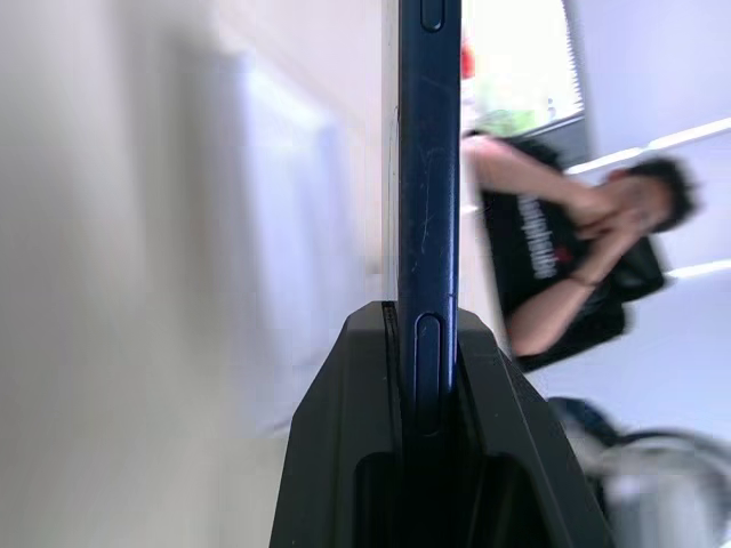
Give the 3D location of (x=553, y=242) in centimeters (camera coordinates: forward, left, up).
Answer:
(100.3, -42.2, 7.6)

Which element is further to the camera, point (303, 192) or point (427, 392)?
point (303, 192)

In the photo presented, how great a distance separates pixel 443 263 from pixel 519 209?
3.265 ft

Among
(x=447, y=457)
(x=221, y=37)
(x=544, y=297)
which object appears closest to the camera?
(x=447, y=457)

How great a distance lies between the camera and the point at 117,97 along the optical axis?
0.549ft

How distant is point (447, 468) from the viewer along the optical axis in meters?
0.065

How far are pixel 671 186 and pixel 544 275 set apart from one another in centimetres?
41.3

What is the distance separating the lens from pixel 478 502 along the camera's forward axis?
2.29 inches

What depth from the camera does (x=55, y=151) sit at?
0.468 ft

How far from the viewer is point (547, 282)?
1.000m

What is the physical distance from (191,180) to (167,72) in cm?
4.9

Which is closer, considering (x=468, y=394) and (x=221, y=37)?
(x=468, y=394)

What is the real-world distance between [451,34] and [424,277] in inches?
1.46

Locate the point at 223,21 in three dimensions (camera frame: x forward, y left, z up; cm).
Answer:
(22.8, 7.2, 13.1)

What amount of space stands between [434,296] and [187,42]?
199 mm

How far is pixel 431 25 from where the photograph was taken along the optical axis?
0.067 metres

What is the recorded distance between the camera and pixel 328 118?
0.985 ft

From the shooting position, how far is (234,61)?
229 millimetres

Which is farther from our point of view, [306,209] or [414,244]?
[306,209]

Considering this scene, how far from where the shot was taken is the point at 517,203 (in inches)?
39.14

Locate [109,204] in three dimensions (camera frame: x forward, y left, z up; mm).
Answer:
(155, 88, 25)

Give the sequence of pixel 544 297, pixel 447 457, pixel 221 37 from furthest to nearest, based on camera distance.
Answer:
pixel 544 297, pixel 221 37, pixel 447 457

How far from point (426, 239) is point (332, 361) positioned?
0.085ft
